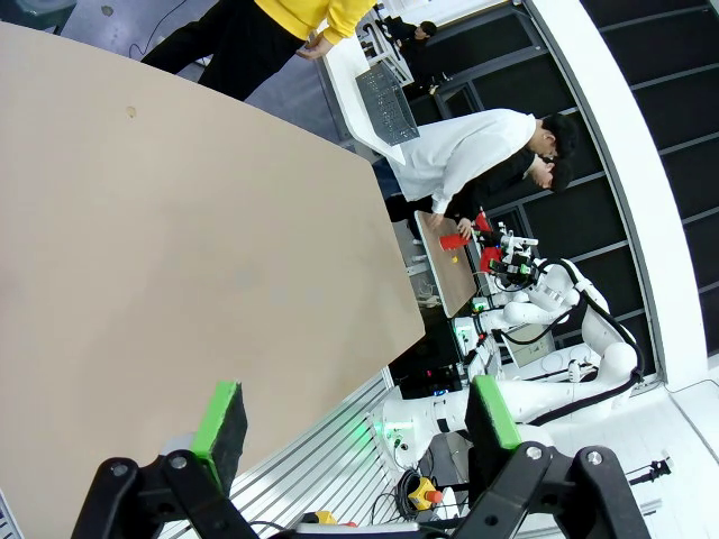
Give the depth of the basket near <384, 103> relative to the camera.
It's about 1.52 m away.

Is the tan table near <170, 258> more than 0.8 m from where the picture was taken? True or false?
False

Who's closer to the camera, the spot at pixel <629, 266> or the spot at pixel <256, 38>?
The spot at pixel <256, 38> is nearer.

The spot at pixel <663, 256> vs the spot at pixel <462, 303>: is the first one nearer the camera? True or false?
False

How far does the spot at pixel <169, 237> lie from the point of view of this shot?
Looks like 0.47 m.

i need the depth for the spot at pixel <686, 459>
About 2.27 m.

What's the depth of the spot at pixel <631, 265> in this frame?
3.57 m, roughly.

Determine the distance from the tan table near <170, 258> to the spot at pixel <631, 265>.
Estimated: 4.37 m.

